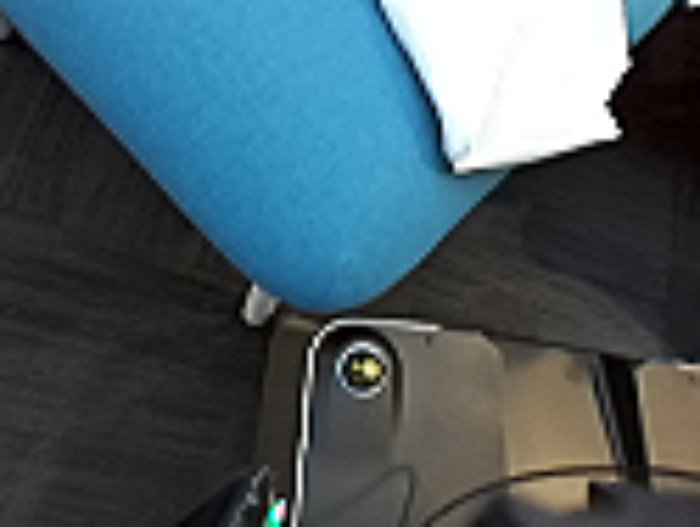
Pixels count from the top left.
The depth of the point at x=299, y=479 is 46.3 centimetres.
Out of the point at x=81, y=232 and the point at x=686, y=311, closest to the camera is the point at x=81, y=232.
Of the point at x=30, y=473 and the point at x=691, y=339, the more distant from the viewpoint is the point at x=691, y=339.
